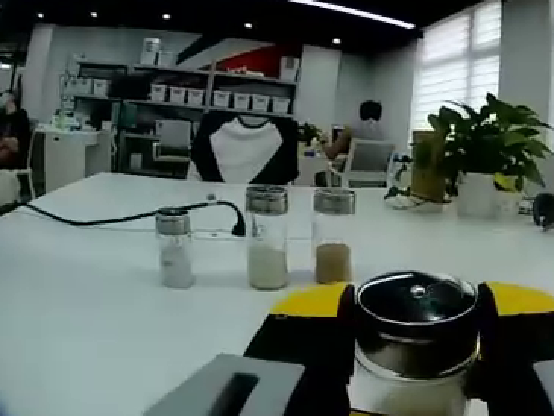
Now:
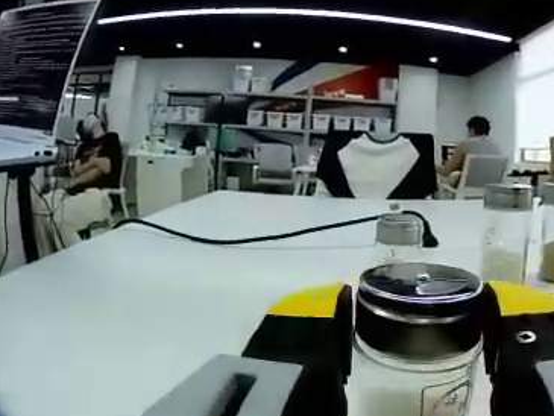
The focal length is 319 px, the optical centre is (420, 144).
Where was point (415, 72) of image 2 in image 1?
[317, 52]
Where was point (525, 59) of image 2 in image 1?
[427, 47]
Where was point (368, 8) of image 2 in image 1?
out of view
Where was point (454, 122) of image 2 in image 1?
[352, 104]
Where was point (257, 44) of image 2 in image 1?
[167, 16]
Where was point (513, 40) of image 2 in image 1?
[417, 27]
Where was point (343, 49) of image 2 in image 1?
[249, 25]
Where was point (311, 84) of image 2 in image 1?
[215, 59]
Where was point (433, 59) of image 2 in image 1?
[336, 41]
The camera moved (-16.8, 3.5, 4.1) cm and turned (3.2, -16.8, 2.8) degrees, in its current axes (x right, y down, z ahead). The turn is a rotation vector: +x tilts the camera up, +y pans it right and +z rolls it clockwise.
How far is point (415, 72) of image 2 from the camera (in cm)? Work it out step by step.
Match in image 1: (317, 52)
Lens distortion: too large to triangulate
Estimated depth ≈ 538.0 cm
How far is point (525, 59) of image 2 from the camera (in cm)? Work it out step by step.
Match in image 1: (427, 47)
Lens distortion: too large to triangulate
Estimated depth ≈ 412.6 cm
